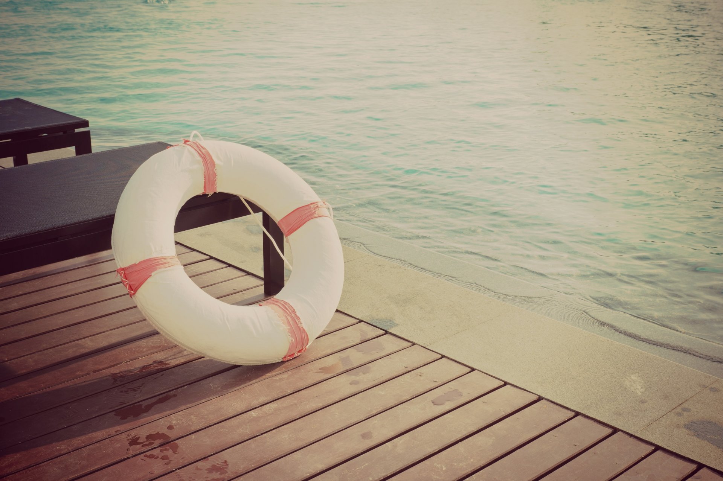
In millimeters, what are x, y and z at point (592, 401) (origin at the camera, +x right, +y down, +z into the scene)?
(631, 441, 1665)

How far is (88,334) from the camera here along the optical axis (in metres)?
1.91

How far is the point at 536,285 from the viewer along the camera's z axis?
2.73 meters

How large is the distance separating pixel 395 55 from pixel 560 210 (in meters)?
6.68

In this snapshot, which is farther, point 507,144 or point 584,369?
point 507,144

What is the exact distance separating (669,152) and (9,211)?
542 cm

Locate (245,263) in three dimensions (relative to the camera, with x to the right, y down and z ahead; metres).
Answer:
(-0.47, 0.09, 2.47)

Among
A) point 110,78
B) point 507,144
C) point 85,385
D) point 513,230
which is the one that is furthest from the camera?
point 110,78

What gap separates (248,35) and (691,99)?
841 cm

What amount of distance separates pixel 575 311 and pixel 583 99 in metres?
5.45

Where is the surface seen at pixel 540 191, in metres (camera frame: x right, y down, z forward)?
(1.36, -0.37, 4.64)

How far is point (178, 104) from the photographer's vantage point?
7477 millimetres

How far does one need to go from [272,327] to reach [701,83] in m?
8.17

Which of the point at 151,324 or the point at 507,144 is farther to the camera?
the point at 507,144

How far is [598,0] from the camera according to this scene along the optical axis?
53.6 feet

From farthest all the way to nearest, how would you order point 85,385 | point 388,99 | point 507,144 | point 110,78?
1. point 110,78
2. point 388,99
3. point 507,144
4. point 85,385

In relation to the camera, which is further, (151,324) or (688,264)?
(688,264)

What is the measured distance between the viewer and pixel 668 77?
8.37 metres

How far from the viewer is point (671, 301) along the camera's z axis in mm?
3096

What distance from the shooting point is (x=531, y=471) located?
4.54 feet

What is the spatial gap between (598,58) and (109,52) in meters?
8.52

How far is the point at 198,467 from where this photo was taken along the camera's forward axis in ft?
4.53

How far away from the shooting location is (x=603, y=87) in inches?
316
